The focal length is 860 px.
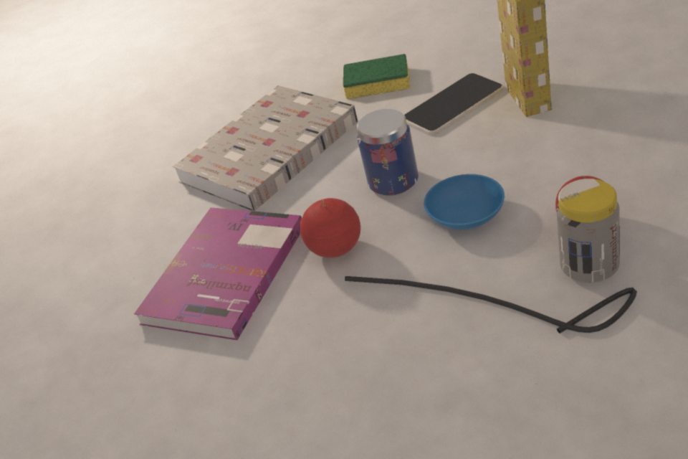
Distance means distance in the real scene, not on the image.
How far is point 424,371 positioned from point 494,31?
2.513 ft

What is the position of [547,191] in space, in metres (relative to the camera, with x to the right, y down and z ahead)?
(0.270, -0.051, 1.143)

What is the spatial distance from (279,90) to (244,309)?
50.2cm

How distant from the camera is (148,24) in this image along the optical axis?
183.3cm

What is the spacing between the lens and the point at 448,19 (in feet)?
5.145

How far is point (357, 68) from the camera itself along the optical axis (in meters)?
1.441

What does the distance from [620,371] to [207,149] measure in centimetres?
72.2

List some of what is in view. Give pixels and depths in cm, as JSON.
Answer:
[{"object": "sponge", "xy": [375, 76], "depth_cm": 140.9}, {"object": "phone", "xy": [452, 103], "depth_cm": 133.7}]

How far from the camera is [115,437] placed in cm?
97.0

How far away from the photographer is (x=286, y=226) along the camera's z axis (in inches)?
45.96

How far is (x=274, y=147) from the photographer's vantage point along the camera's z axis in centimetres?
130.4

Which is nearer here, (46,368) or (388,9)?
(46,368)

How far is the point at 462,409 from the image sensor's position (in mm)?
901

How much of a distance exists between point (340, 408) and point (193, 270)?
0.312 metres

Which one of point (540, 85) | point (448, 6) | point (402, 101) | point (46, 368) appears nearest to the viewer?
point (46, 368)

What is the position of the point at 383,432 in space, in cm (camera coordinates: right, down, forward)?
(4.2, 21.2, 90.0)

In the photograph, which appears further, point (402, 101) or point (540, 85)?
point (402, 101)

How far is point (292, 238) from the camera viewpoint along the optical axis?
1.160 m
